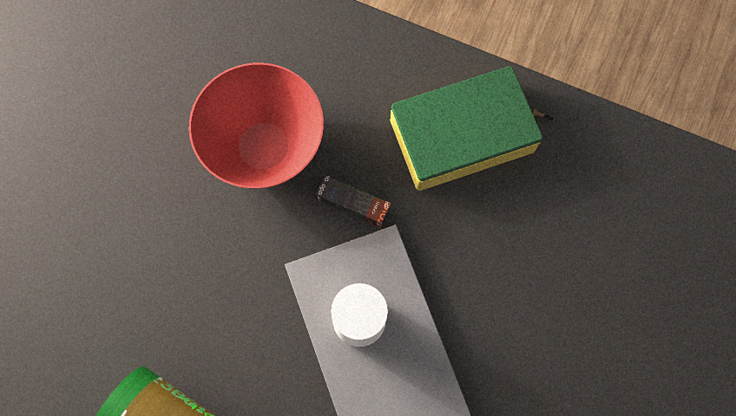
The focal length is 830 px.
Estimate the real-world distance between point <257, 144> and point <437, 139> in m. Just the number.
0.15
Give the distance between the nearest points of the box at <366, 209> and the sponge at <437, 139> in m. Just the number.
0.03
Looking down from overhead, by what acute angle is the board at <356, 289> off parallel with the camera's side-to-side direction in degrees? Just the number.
70
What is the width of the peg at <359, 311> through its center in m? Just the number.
0.04
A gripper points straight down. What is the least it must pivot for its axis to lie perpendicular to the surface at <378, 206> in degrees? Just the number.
0
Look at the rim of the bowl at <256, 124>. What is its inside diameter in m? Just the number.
0.10
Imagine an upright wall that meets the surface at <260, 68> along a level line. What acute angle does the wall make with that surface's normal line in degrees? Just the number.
72
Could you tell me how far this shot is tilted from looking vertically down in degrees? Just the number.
16
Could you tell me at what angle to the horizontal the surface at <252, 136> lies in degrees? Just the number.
0
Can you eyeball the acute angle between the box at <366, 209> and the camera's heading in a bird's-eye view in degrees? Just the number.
67
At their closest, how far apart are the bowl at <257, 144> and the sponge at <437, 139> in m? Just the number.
0.06
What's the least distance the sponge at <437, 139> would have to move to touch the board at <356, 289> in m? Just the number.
0.04
